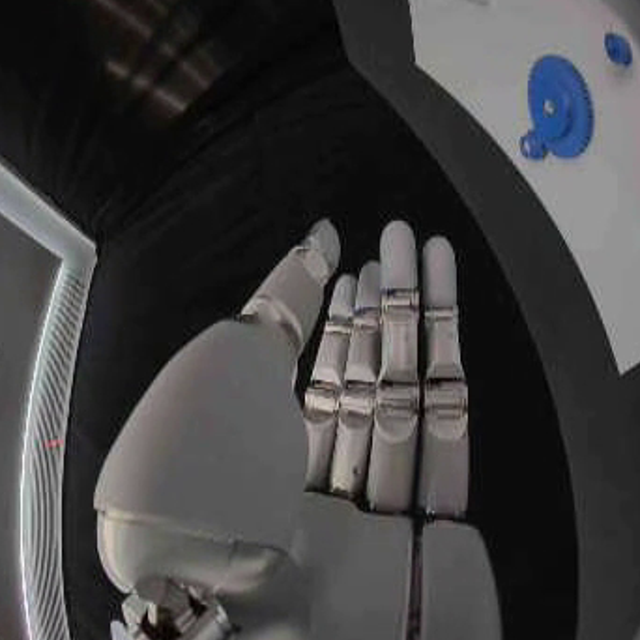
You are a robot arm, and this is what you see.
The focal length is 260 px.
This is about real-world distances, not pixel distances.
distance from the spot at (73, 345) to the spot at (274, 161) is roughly 1185 millimeters
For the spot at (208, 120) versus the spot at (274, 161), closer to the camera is the spot at (274, 161).
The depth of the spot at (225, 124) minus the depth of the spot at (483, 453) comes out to 623 millimeters.
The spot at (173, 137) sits 1021 millimeters from the camera.
